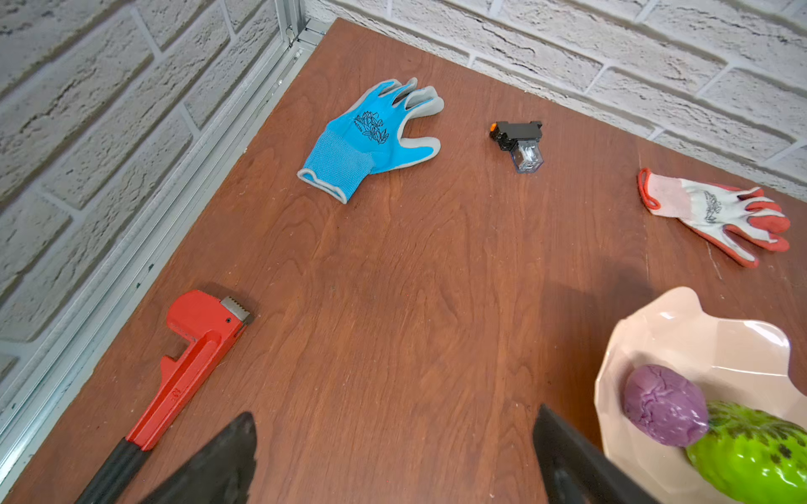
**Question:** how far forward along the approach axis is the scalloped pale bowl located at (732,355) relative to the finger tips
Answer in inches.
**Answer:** Roughly 6 inches.

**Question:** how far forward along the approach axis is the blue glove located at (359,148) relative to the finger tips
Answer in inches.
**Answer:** Roughly 12 inches.

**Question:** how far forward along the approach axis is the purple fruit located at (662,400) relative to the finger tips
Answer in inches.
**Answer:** Roughly 4 inches.

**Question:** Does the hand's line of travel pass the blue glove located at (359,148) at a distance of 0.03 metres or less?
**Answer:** No.

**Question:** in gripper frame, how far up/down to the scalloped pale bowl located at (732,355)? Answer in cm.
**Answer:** 13 centimetres down.

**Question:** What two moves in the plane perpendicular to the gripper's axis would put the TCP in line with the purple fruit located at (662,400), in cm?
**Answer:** 23 centimetres to the right, then 12 centimetres down.

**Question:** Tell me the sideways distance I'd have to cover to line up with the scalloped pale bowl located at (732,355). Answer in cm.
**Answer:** 35 centimetres to the right.

